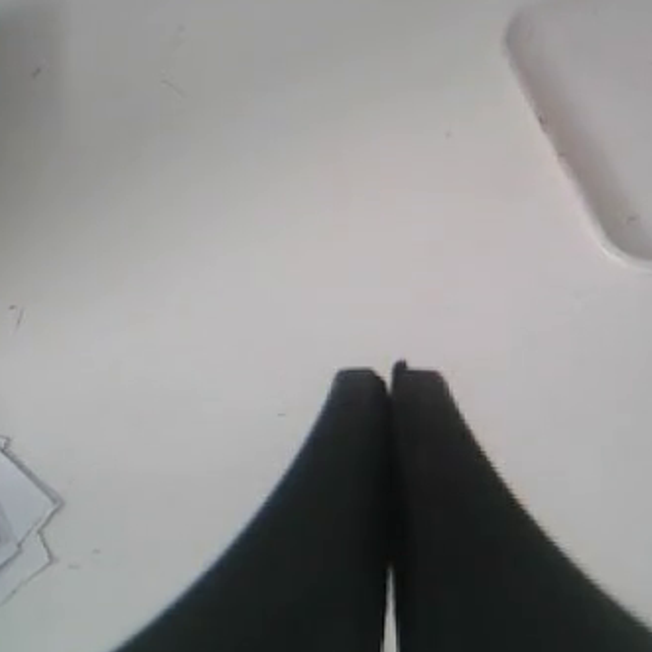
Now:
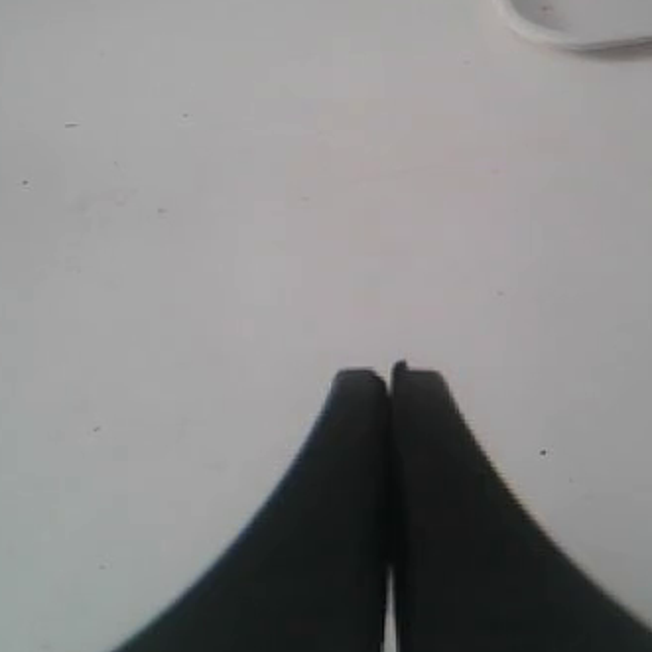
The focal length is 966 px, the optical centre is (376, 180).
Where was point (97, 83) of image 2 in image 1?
[288, 367]
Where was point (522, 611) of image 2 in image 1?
on the gripper
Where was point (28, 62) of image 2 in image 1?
[229, 352]
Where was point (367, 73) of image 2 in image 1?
[497, 322]
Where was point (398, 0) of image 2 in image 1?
[505, 228]
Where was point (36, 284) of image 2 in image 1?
hidden
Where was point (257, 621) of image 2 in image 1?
on the gripper
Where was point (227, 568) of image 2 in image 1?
on the gripper
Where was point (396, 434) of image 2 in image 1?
on the gripper
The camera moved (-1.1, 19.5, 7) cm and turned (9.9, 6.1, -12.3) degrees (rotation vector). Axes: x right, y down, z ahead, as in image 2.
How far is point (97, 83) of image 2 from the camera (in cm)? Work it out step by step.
Match in image 1: (288, 367)
Lens distortion: small
With the camera's turn undone = (288, 367) rotated by (-9.9, -6.1, 12.3) degrees = (117, 515)
Disparity in y = 515 - 83 = 432 px
Pixels from centre = 515 - 180 = 335 px
Depth = (focal length × move down - pixels from centre × move ahead) / disparity = (966 × 19.5 - 335 × 7) / 432 = (18837 - 2345) / 432 = 16492 / 432 = 38.2 cm
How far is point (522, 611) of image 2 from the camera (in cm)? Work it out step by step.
Match in image 1: it moves with the camera, so can't triangulate
Depth ≈ 6.9 cm
